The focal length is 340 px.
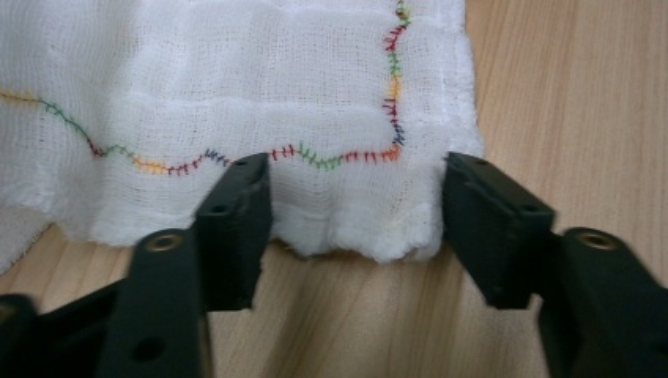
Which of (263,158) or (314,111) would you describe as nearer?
(263,158)

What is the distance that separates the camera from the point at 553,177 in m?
0.11

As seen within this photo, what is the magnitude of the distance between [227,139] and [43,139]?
0.05m

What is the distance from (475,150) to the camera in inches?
4.32

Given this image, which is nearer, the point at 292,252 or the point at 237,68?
the point at 292,252

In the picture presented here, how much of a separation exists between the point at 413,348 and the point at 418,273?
0.068 ft

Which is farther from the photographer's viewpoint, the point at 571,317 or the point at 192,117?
the point at 192,117

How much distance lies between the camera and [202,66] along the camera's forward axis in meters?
0.13

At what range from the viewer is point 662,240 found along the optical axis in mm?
103

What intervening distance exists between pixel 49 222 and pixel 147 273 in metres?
0.08

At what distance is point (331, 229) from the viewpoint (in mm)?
106

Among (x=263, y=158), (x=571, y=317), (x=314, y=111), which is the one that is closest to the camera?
(x=571, y=317)

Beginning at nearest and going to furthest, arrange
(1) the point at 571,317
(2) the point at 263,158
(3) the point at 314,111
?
(1) the point at 571,317, (2) the point at 263,158, (3) the point at 314,111

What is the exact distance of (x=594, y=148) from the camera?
11.5 centimetres

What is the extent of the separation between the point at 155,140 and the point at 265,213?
0.06m

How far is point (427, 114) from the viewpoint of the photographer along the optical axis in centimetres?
12.0

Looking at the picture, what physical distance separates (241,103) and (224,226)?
0.07m

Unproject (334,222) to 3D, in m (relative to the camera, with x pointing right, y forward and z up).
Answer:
(0.001, 0.107, -0.011)

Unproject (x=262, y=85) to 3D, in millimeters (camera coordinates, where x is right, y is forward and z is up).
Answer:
(-26, 125, 38)

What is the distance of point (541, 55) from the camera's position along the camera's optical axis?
0.13m

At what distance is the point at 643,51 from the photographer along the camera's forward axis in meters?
0.13

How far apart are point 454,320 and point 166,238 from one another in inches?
3.08

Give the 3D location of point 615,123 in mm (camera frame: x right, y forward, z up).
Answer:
(99, 119, 23)
